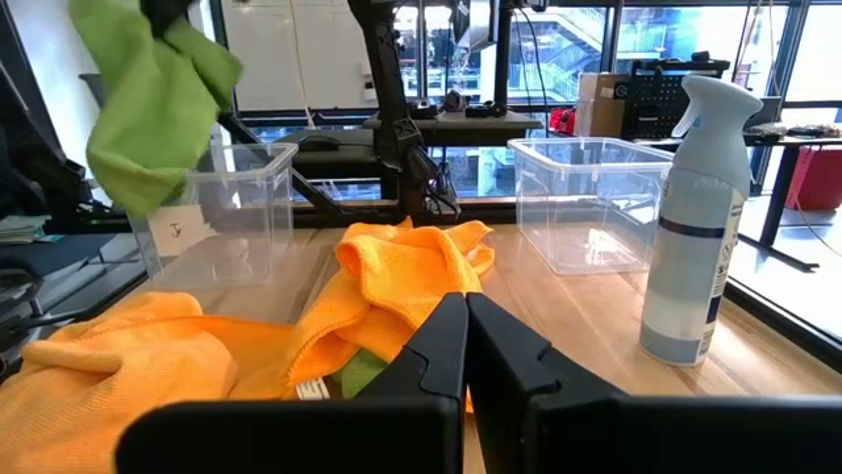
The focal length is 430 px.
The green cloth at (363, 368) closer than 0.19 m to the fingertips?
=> no
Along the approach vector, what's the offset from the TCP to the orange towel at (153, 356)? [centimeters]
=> 15.3 cm
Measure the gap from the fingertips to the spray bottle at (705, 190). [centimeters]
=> 30.6 cm
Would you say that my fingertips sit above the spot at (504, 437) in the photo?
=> yes
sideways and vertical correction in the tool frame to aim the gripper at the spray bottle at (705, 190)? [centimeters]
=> 20.4 cm to the right / 2.5 cm down
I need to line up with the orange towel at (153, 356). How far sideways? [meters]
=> 0.204 m to the left
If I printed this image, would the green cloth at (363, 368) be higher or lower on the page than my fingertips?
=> lower
